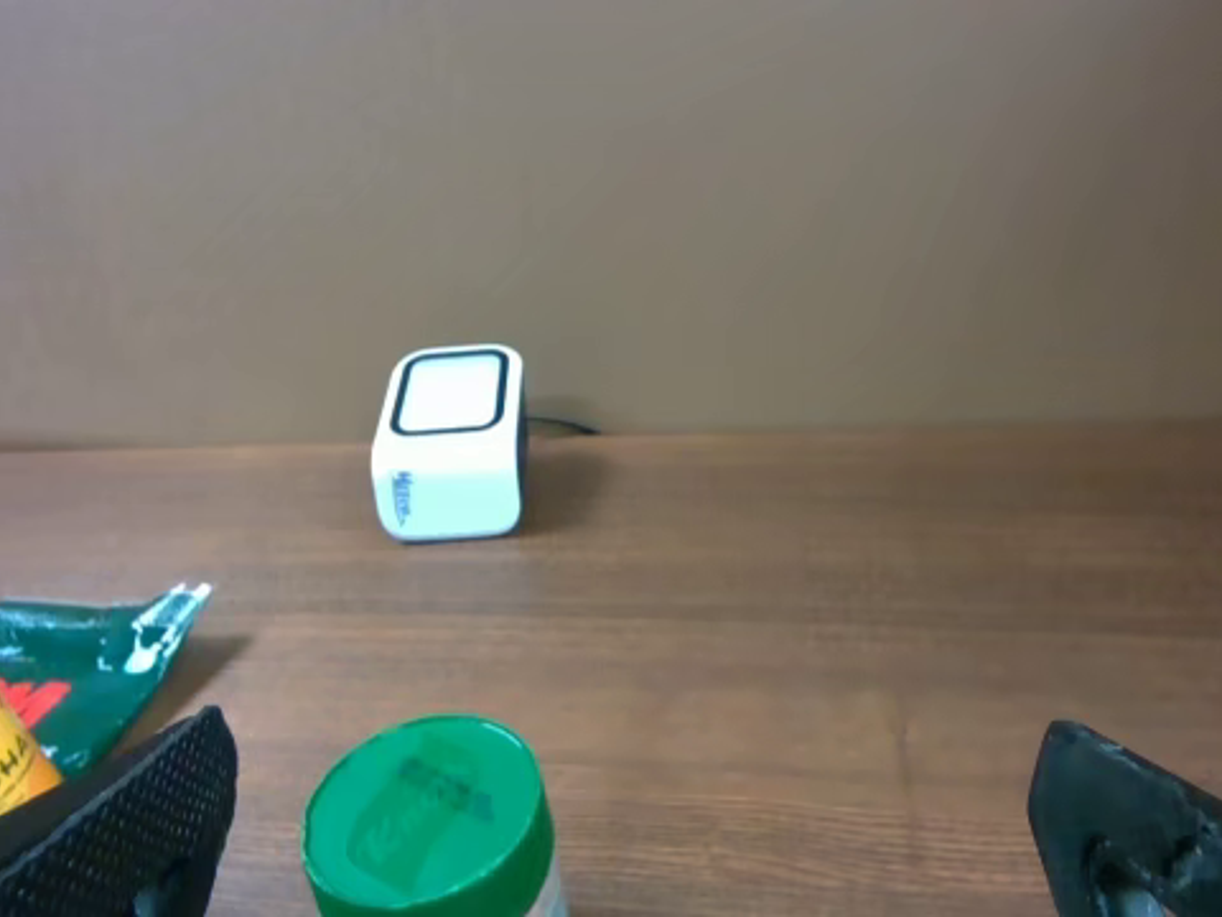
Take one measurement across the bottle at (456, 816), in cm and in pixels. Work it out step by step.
True span ≈ 6.5 cm
Edge pixels: (306, 816), (548, 816)
Span in pixels = 548 − 306 = 242 px
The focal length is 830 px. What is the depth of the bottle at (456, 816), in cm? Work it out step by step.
Depth = focal length × true span / span in pixels = 830 × 6.5 / 242 = 22.3 cm
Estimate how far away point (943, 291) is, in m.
0.576
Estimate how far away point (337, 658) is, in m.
0.418
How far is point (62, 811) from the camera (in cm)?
6.9
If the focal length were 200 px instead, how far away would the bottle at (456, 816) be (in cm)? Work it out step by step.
Depth = focal length × true span / span in pixels = 200 × 6.5 / 242 = 5.4 cm
